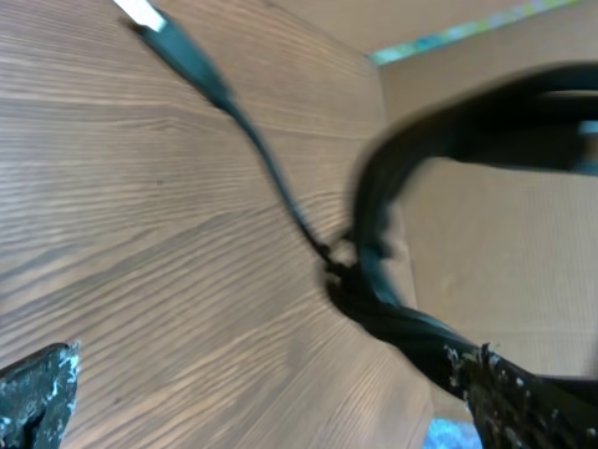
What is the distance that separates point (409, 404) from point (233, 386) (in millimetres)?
549

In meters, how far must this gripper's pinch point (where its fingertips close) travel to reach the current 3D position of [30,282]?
0.207

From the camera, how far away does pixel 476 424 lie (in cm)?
9.5

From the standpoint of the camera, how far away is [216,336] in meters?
0.363

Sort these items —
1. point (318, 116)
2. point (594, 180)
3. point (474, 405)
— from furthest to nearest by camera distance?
1. point (594, 180)
2. point (318, 116)
3. point (474, 405)

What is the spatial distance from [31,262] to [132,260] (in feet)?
0.237

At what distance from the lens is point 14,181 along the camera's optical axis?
231 millimetres

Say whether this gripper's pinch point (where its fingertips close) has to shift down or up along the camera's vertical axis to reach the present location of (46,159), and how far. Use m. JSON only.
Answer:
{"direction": "up", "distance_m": 0.076}

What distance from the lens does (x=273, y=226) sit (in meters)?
0.466

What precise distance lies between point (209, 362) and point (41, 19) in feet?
0.946

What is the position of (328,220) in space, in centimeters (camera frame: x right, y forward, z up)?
(4.1, 58.8, 0.6)

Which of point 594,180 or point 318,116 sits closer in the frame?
point 318,116

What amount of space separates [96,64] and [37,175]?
0.324ft

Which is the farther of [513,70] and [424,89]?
[424,89]

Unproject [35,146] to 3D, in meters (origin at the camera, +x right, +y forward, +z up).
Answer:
(-0.166, 0.244, 0.049)

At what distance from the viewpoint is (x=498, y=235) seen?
0.829 metres

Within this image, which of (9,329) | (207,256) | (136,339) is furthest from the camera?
(207,256)

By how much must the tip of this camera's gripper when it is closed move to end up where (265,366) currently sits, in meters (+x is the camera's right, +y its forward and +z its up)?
(-0.029, 0.326, -0.114)

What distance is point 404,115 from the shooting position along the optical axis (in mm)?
885

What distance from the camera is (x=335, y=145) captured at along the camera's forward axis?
0.646 meters

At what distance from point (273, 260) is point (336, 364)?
0.202 metres

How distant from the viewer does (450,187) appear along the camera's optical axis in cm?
86.2

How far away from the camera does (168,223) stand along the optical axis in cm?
33.1

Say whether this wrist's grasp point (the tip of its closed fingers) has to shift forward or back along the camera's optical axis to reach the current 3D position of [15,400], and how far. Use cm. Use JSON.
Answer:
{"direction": "back", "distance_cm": 2.4}

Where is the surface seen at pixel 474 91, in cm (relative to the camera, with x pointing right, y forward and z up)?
(34.4, 81.4, 26.2)

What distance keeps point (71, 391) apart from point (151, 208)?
0.785 ft
